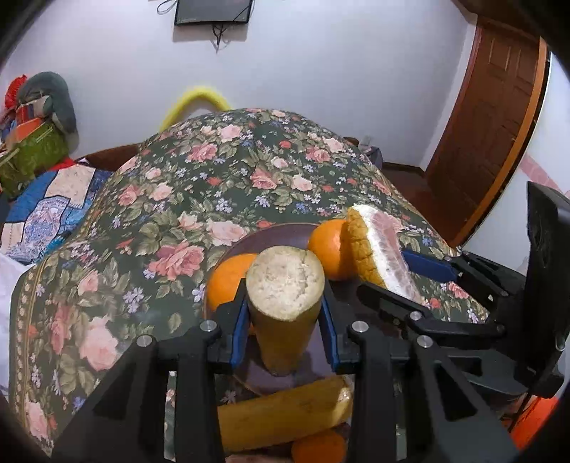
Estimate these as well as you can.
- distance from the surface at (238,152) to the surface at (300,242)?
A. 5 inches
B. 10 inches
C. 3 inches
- B.
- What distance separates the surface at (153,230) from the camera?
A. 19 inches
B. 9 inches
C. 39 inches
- B.
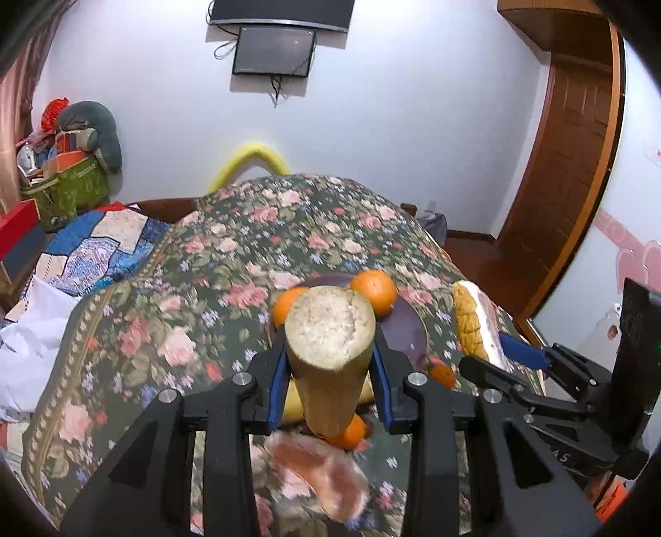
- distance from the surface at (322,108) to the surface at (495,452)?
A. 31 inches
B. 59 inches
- B.
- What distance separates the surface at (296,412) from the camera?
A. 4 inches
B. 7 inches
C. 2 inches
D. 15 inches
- B.
